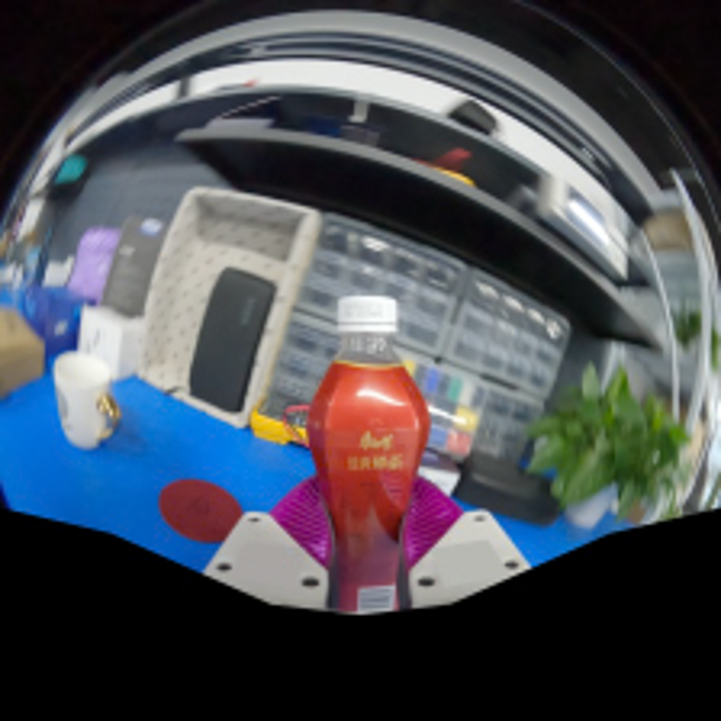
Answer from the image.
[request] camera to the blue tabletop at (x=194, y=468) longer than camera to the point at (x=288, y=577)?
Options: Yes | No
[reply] Yes
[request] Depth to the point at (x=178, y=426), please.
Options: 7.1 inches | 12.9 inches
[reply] 12.9 inches
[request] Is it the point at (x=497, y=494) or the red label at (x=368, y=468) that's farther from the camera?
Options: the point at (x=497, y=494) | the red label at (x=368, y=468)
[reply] the point at (x=497, y=494)
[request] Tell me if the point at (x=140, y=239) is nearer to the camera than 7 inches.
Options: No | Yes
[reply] No
